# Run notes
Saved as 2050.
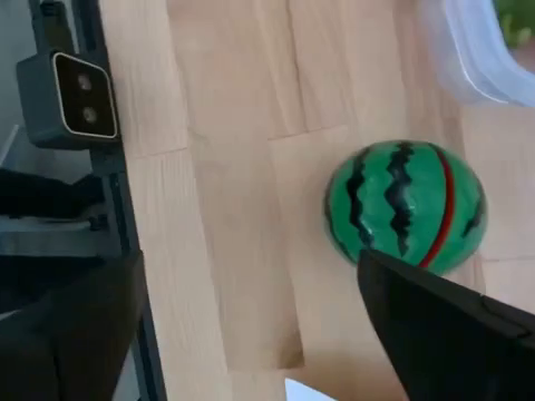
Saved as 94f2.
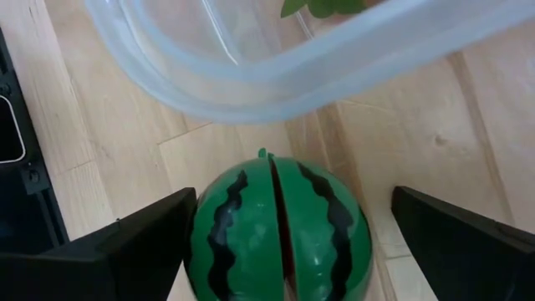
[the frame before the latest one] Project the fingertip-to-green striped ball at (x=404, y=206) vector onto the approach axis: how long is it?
Roughly 2.6 cm ahead of the tips.
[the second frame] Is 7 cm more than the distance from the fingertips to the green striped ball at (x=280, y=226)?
Yes.
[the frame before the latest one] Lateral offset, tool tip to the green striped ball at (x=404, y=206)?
Something like 5.8 cm right.
